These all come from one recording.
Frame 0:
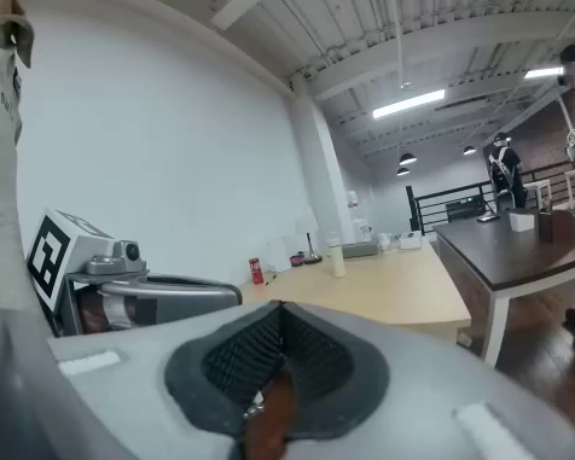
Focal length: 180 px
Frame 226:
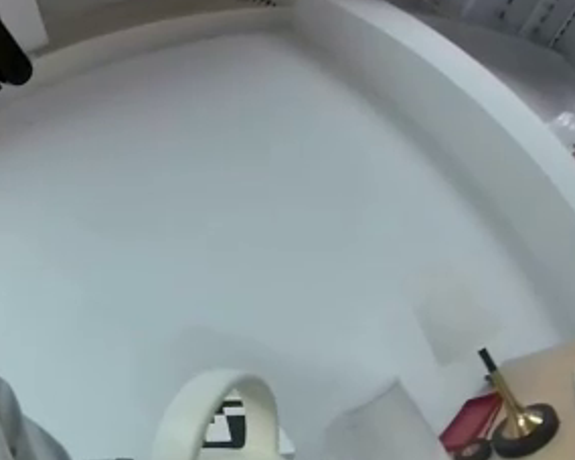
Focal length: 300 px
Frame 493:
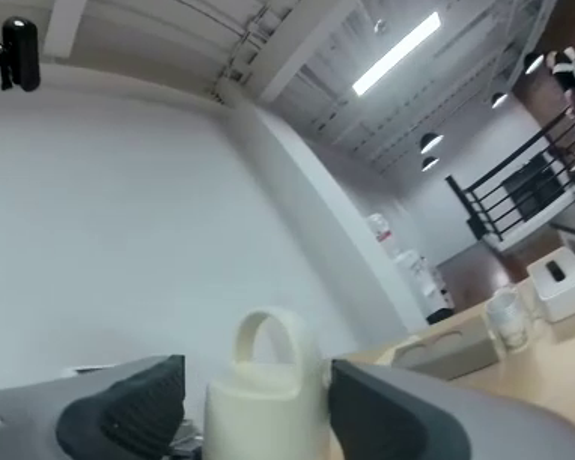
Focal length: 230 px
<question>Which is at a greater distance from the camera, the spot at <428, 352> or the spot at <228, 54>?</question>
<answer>The spot at <228, 54>.</answer>
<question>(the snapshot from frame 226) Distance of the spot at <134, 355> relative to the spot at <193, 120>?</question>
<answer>83.5 cm.</answer>
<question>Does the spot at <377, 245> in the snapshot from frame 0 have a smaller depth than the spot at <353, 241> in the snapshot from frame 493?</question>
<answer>Yep.</answer>
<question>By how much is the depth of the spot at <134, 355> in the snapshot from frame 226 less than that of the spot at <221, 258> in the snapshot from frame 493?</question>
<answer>36.6 cm.</answer>
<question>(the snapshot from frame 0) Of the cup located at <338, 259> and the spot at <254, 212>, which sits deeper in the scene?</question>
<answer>The spot at <254, 212>.</answer>
